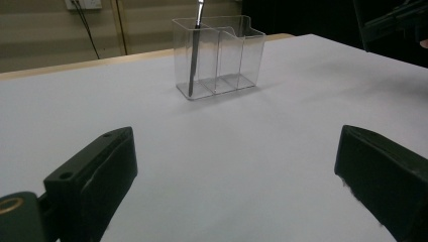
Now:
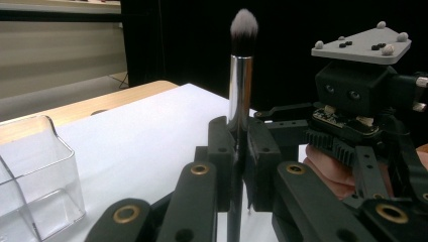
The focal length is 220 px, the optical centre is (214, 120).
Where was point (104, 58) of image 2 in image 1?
hidden
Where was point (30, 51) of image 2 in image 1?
[170, 21]
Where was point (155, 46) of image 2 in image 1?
[268, 16]
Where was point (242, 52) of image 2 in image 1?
moved
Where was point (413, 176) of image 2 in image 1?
moved
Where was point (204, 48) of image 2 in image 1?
[319, 14]
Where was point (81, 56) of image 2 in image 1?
hidden
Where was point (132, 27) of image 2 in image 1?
out of view
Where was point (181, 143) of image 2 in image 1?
[311, 66]
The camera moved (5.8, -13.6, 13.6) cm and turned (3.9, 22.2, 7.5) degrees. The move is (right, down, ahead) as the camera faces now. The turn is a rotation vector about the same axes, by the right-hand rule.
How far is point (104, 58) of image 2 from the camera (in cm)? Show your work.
In image 1: hidden, so can't triangulate
Depth by eye ≈ 157.7 cm
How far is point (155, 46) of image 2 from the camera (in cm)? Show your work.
In image 1: (268, 16)
Lens distortion: small
Corrected for the turn = (268, 16) rotated by (-3.9, -22.2, -7.5) degrees = (169, 34)
Disparity in x = 169 − 155 = 14 px
Pixels from centre = 169 − 214 = -45 px
Depth = (focal length × move right − pixels from centre × move ahead) ÷ disparity = (220 × 5.8 − (-45) × 13.6) ÷ 14 = (1276 − (-612)) ÷ 14 = 1888 ÷ 14 = 134.9 cm
